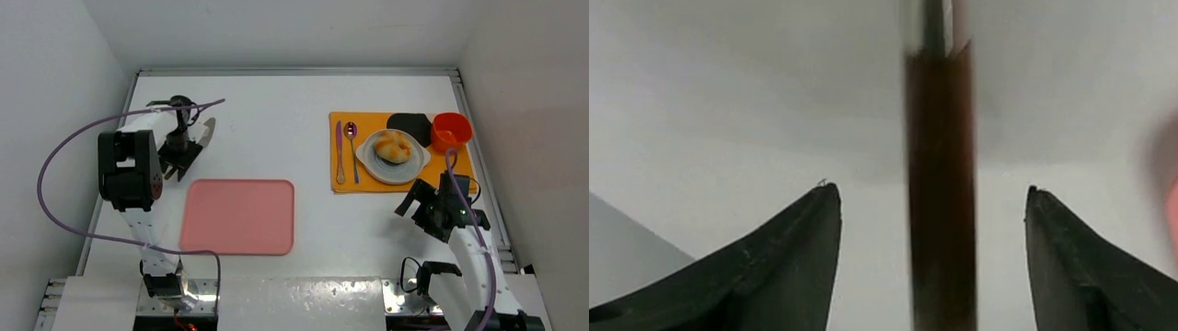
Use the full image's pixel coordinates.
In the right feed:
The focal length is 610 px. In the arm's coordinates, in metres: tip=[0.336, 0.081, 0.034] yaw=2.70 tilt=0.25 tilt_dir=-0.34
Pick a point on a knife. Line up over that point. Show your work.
Knife: pixel (942, 313)
Spot straight below the gripper: (956, 121)
Offset right in the picture ≈ 0.013 m, after correcting for the viewing angle (in raw pixels, the point is left of the landing spot)
Offset up in the picture ≈ 0.020 m, after correcting for the viewing angle (in raw pixels, the point is below the landing spot)
Picture right, in the arm's axes = (cos(yaw), sin(yaw)) = (cos(2.70), sin(2.70)) = (-0.904, 0.427)
Picture up, in the arm's axes = (-sin(yaw), cos(yaw)) = (-0.427, -0.904)
Move = offset right × picture right + offset up × picture up = 0.013 × (-0.904, 0.427) + 0.020 × (-0.427, -0.904) = (-0.020, -0.013) m
Goal = tip + move = (0.336, 0.081) + (-0.020, -0.013) = (0.316, 0.068) m
Length of the move = √((-0.020)² + (-0.013)²) = 0.024 m
Lined up to begin with (within 0.02 m)? 0.024 ≥ 0.02, so no
